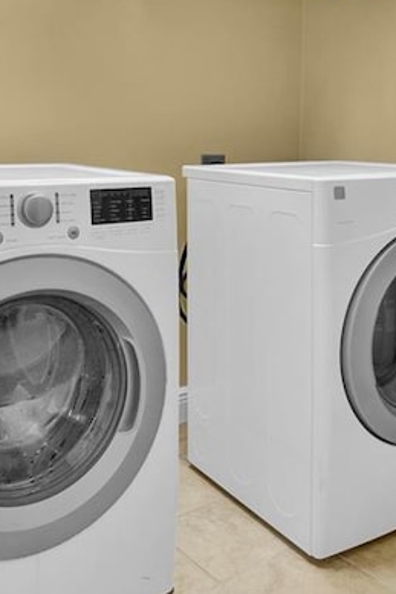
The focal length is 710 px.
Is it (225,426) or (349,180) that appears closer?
(349,180)

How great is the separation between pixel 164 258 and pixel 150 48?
1.14m

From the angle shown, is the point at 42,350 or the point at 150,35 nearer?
the point at 42,350

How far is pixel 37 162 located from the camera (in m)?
2.22

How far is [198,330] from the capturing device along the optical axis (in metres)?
2.26

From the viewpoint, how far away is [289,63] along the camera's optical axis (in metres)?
2.79

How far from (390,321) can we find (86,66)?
1247 millimetres

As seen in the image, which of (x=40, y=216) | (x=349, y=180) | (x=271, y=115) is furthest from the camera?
(x=271, y=115)

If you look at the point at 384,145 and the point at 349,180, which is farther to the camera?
the point at 384,145

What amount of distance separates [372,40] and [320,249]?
1.20 meters

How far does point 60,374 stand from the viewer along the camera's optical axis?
1589 millimetres

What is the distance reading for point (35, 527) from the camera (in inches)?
60.1

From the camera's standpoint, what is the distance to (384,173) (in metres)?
1.95

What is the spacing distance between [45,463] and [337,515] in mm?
759

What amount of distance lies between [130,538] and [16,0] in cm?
153

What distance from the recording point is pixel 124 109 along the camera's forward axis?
2.38m

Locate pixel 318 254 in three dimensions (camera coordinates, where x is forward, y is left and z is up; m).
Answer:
(1.75, -0.29, 0.11)

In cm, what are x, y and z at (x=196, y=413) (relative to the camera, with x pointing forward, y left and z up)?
(234, 0, -34)

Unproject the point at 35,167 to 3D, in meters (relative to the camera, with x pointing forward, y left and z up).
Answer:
(2.02, 0.46, 0.38)

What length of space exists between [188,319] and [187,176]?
44 cm

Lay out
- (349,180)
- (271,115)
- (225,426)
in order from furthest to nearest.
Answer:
(271,115) > (225,426) > (349,180)

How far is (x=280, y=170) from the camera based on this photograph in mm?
2227

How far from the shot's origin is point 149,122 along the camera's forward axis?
245 cm
